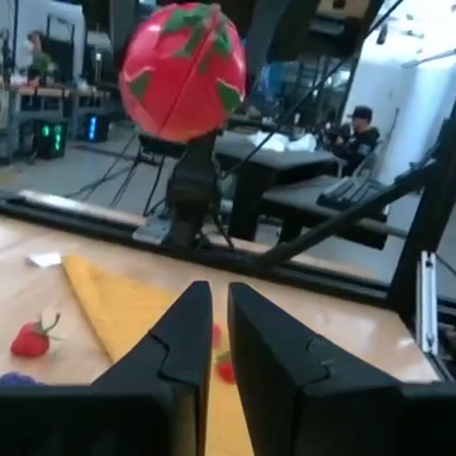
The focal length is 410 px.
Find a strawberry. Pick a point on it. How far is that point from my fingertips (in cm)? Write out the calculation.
Where the fingertips would meet: at (222, 302), depth ≈ 11.0 cm
Strawberry: at (31, 343), depth ≈ 38.7 cm
Ahead = object depth − fingertip depth = 38.7 − 11.0 = 27.7 cm
Right of the fingertips ≈ -15.5 cm
Down from the fingertips ≈ 8.8 cm
Total distance = √(ahead² + right² + down²) = √(27.7² + (-15.5)² + 8.8²) = 32.9 cm
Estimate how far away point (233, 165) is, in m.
1.017
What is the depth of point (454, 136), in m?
0.559
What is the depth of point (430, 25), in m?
3.733
